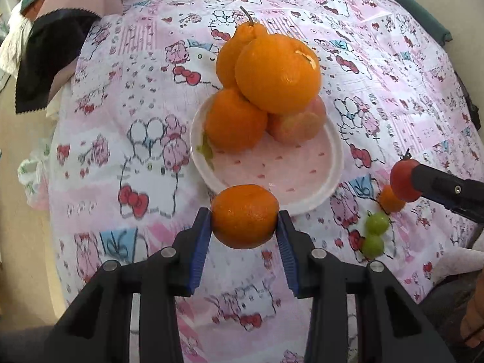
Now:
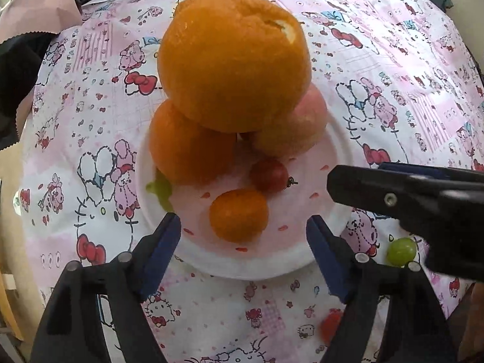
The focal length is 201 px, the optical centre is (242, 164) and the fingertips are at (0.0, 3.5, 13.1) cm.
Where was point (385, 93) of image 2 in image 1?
[372, 110]
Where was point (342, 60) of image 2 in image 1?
[341, 82]
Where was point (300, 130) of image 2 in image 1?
[306, 127]
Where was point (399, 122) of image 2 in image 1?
[381, 132]
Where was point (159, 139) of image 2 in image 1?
[221, 114]
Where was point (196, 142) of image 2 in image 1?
[247, 119]
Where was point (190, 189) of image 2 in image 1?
[226, 156]
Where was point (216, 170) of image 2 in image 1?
[246, 145]
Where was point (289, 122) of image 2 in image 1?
[299, 120]
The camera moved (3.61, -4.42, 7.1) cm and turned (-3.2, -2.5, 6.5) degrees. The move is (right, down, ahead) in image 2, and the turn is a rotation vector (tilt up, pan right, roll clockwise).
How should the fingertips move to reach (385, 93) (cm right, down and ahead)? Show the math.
In image 1: (372, 110)
Lens distortion: large, but it mostly cancels out here
Without the rotation = (372, 110) rotated by (3.2, 2.5, -6.5) degrees = (379, 80)
Shift in y = 80 - 93 = -13 px
Pixels from centre = 80 - 164 = -84 px
Depth = (focal length * move down - pixels from centre * move ahead) / shift = (201 * (-4.42) - (-84) * 7.1) / (-13) = (-888.42 - (-596.4)) / (-13) = -292.02 / (-13) = 22.5 cm
Right of the camera ~ 20.8 cm
Down from the camera ~ -10.2 cm
Offset = (right, down, depth) - fingertips = (20.8, -10.2, 22.5) - (0.0, 3.5, 13.1) = (20.8, -13.7, 9.4) cm
Would the fingertips close on that exact spot? no
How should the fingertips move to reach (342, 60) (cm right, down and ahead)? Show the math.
In image 1: (341, 82)
Lens distortion: too large to triangulate
Depth ~ 24.4 cm
Right of the camera ~ 14.9 cm
Down from the camera ~ -15.4 cm
Offset = (right, down, depth) - fingertips = (14.9, -15.4, 24.4) - (0.0, 3.5, 13.1) = (14.9, -18.9, 11.3) cm
Would the fingertips close on that exact spot? no
